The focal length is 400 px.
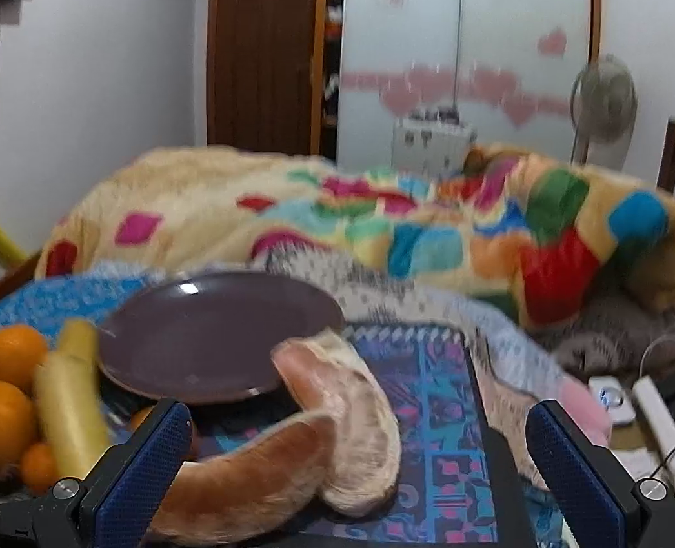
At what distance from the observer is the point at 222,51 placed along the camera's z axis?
2.46m

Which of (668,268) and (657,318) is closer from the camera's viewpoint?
(668,268)

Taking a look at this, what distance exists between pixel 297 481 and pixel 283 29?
2.83m

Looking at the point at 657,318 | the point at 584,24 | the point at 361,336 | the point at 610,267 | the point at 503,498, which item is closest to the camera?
the point at 503,498

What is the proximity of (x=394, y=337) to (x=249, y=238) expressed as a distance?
1.070ft

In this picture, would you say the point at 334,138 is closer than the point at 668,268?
No

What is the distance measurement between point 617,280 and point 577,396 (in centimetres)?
19.1

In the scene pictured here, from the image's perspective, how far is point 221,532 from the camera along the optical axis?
14.4 centimetres

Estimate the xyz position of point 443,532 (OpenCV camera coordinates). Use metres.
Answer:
(0.049, 0.123, 0.156)

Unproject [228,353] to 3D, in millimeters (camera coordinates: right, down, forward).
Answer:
(-81, 58, 285)

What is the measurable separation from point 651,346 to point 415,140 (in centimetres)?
140.0

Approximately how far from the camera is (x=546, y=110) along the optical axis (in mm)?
1833

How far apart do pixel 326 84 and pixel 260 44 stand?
0.83m

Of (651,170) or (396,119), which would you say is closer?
(651,170)

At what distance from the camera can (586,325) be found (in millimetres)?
539

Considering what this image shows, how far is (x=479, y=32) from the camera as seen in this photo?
1.73 metres

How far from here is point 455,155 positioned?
1.66 metres

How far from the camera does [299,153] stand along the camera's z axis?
2.70m

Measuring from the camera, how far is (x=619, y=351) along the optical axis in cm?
52.5

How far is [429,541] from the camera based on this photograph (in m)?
0.15

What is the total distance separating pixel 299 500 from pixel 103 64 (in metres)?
2.14

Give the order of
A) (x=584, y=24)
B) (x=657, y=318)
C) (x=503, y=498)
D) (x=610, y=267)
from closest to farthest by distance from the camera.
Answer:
(x=503, y=498)
(x=610, y=267)
(x=657, y=318)
(x=584, y=24)

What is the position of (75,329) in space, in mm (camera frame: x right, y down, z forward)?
(-202, 39, 258)
